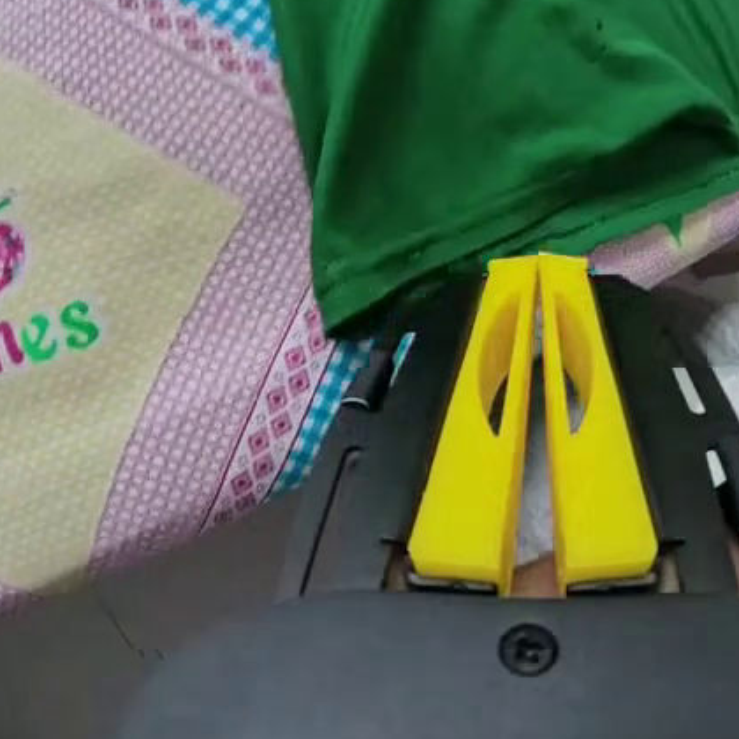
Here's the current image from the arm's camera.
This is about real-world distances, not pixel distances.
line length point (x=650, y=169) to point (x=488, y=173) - 5.5 in.
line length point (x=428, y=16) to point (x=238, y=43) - 4.2 in.
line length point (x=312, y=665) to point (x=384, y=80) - 9.5 in.
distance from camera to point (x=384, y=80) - 8.7 in.
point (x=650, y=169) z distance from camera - 11.3 in.
